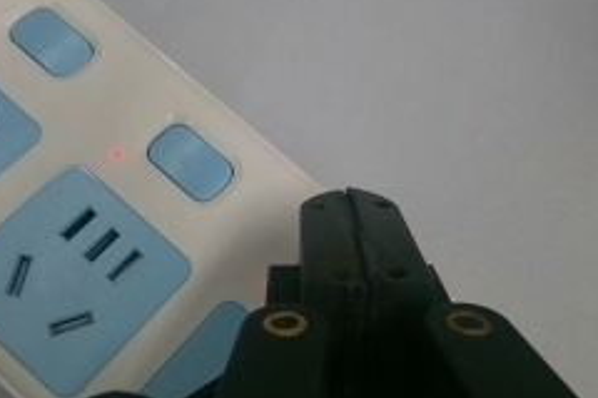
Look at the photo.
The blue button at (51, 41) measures 1.1 cm across.
